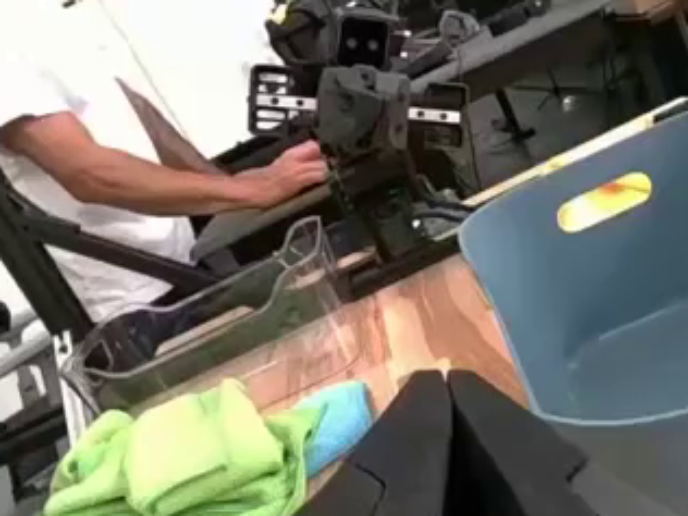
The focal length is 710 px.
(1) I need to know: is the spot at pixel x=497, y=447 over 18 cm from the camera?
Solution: No.
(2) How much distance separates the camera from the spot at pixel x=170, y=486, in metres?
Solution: It's roughly 0.440 m from the lens.
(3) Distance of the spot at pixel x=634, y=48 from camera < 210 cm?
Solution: No.
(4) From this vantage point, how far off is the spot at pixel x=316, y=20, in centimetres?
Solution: The depth is 62.7 cm.
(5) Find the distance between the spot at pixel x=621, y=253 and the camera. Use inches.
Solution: Estimated at 17.7 in.
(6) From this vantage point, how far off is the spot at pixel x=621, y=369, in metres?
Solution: About 0.426 m from the camera.
